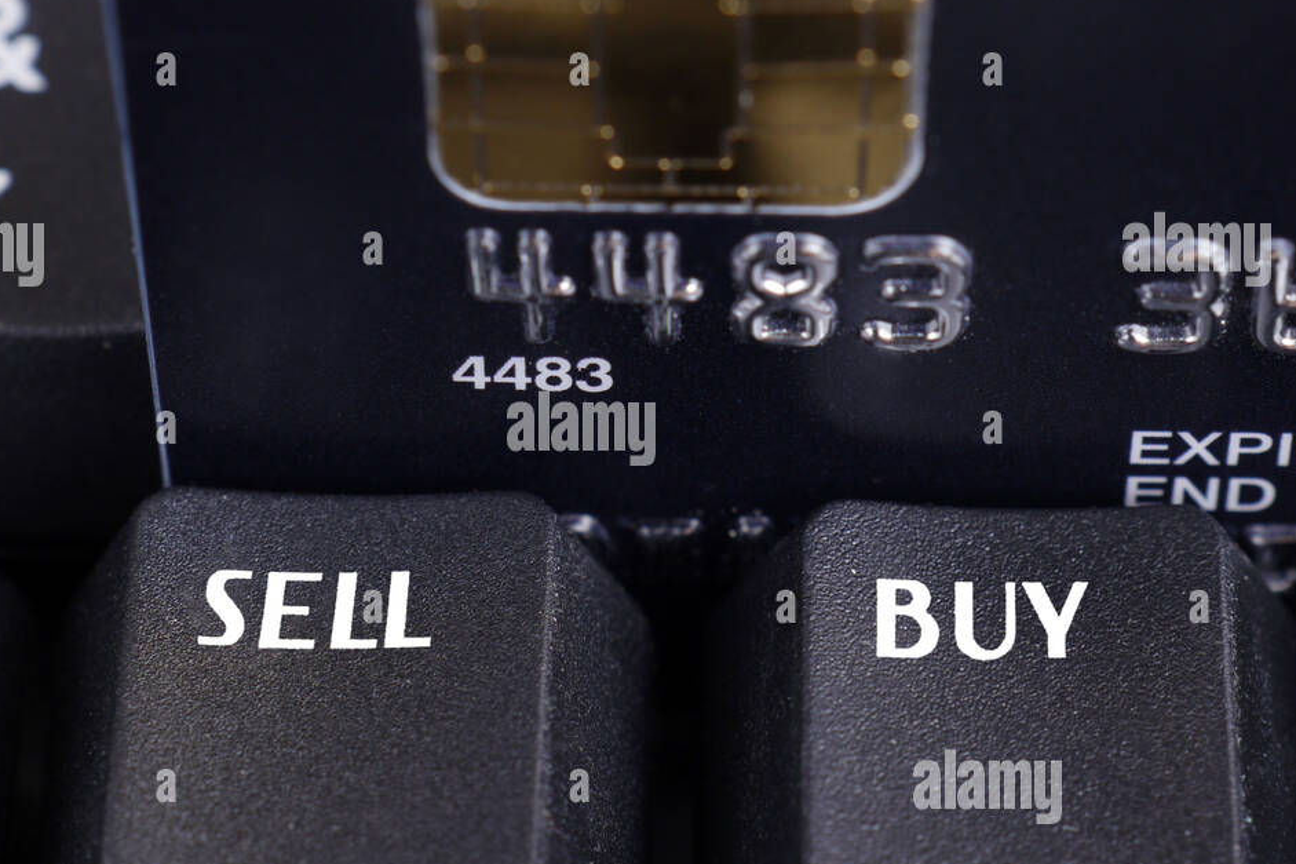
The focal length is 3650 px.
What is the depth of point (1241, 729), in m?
0.101
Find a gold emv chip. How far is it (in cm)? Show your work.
Position in the image: (675, 53)
Edges: (427, 50), (922, 57)
Size in pixels = √((922 − 427)² + (57 − 50)²) = 495 px
Real size ≈ 1.3 cm
Distance = focal length × real size / size in pixels = 3650 × 1.3 / 495 = 9.6 cm
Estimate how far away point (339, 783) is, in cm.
10.1
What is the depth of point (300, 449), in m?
0.107
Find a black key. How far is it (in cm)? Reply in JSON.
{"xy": [342, 802], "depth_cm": 10.0}
